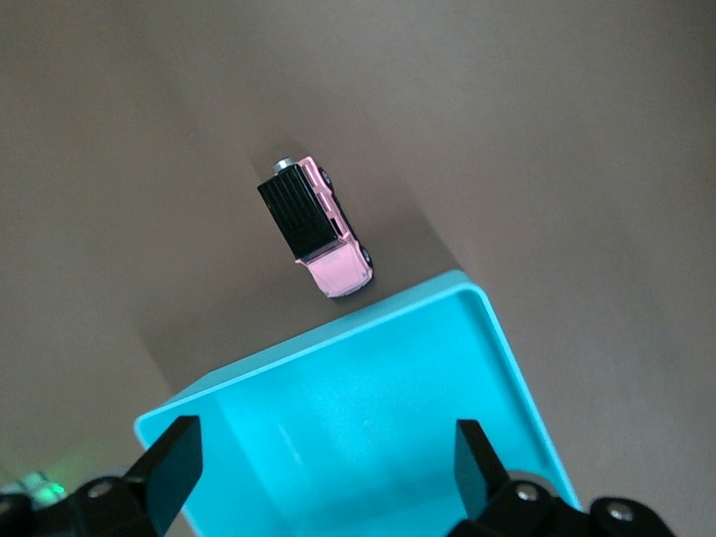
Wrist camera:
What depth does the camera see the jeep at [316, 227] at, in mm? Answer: 363 mm
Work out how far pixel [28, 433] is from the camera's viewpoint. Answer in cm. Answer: 52.5 cm
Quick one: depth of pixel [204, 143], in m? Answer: 0.413 m
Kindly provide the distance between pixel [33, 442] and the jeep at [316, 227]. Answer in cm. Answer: 47.0 cm
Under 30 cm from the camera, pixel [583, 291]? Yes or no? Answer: no
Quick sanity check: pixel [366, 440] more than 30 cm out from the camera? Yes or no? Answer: yes
